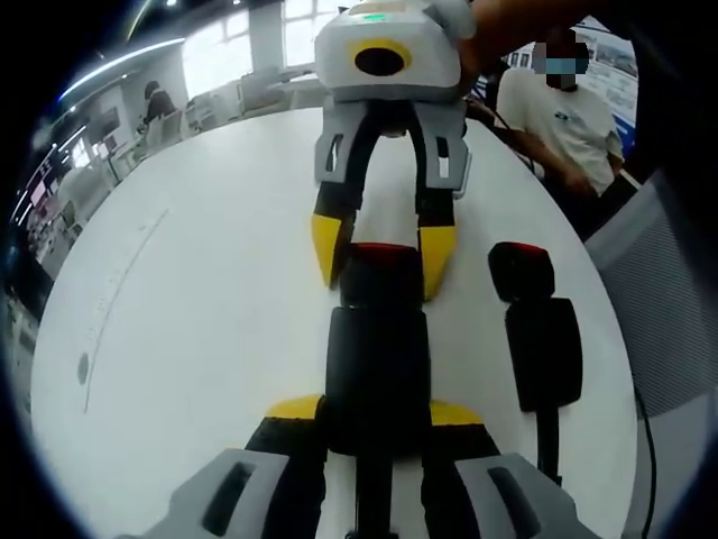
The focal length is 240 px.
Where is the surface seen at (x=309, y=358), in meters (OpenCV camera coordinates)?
(-0.038, 0.042, 0.139)

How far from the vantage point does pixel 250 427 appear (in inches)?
4.41

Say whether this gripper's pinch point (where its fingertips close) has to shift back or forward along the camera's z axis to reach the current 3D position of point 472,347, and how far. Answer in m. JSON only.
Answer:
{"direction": "forward", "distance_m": 0.028}

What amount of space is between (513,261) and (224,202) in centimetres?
30.3

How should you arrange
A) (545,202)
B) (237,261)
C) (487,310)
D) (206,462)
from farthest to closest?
(545,202) → (237,261) → (487,310) → (206,462)

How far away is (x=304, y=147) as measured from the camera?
31.2 centimetres

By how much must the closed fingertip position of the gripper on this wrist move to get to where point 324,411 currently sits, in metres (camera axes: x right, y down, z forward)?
(-0.023, -0.005, -0.022)

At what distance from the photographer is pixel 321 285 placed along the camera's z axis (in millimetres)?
169

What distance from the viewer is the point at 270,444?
0.07m

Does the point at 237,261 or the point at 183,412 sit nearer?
the point at 183,412

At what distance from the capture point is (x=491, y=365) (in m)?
0.14

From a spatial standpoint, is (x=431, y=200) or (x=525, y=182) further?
(x=525, y=182)

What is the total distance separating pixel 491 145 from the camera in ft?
1.19

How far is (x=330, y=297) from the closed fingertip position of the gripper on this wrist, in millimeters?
79

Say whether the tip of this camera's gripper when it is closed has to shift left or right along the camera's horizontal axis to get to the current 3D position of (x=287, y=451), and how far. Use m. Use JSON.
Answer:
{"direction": "left", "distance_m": 0.031}

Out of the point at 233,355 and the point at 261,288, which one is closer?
the point at 233,355

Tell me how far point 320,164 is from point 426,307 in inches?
4.85

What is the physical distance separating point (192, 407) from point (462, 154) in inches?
9.36

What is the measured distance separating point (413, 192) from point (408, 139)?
0.17 meters

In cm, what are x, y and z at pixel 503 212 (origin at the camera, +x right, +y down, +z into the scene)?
(15.0, -8.7, 22.9)

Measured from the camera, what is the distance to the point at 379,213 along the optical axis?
216mm

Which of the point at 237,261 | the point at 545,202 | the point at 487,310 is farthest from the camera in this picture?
the point at 545,202

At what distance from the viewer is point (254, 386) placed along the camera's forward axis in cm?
12.6

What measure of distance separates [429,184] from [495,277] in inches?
3.46

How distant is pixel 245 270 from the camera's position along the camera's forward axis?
17.7 centimetres

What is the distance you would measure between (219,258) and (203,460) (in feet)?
0.55

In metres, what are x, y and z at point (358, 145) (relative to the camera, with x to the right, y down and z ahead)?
(-0.008, -0.098, 0.140)
